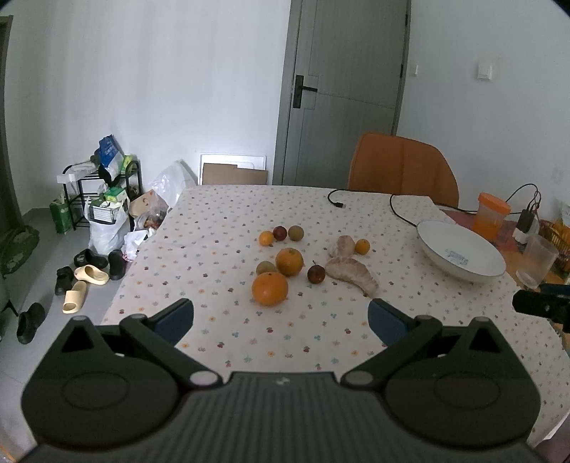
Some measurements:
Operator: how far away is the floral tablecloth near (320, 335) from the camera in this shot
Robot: approx. 0.287 metres
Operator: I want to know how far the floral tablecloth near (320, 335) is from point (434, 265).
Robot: approx. 0.286 metres
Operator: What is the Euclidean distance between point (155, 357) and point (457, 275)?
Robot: approx. 0.459 metres
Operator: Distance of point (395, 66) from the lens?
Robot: approx. 1.550 metres
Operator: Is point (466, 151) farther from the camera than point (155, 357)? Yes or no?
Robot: yes
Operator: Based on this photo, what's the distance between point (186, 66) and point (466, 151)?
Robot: approx. 1.814 metres
